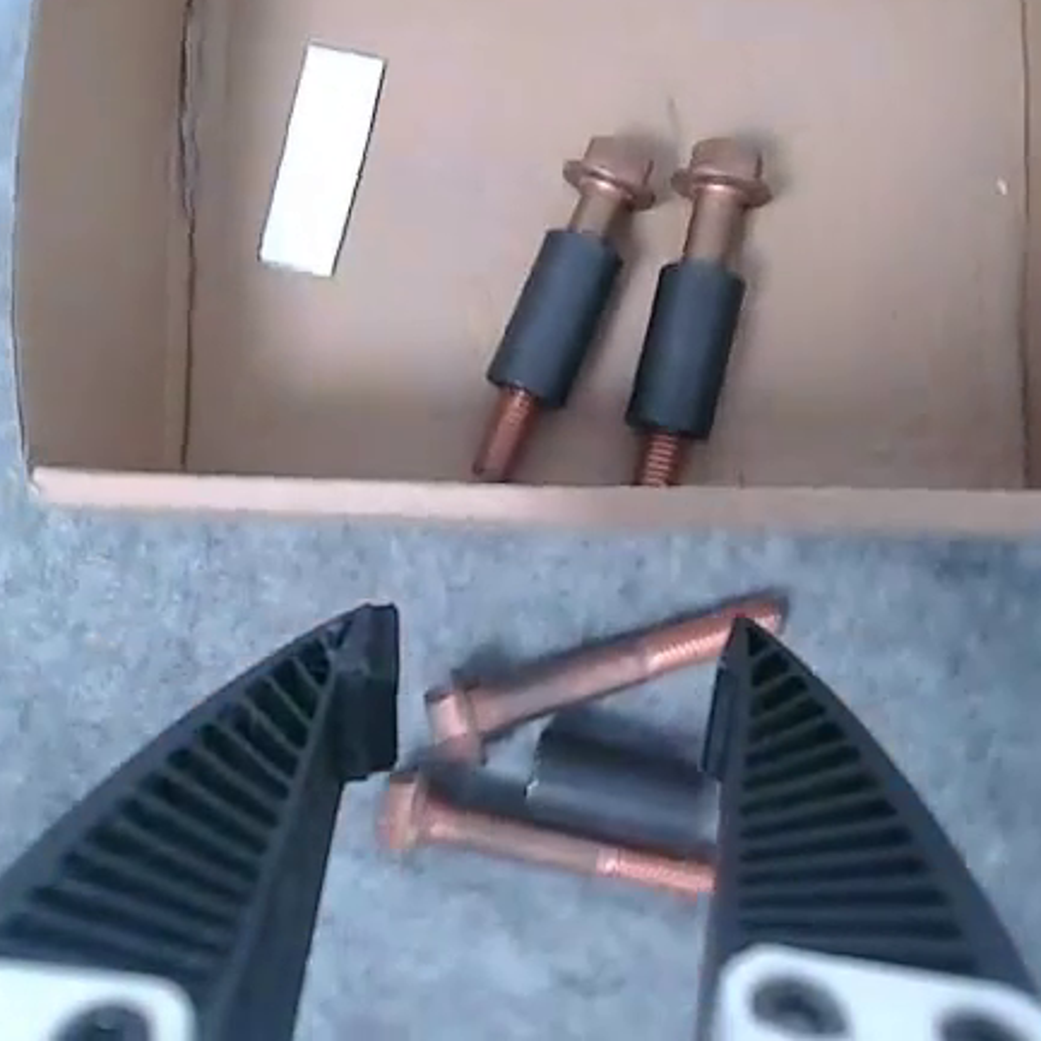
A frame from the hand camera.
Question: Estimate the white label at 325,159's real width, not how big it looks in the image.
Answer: 0.019m

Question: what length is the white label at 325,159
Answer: 0.051m

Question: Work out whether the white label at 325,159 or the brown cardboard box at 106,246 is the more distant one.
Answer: the white label

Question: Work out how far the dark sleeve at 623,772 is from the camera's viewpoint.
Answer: 0.213m

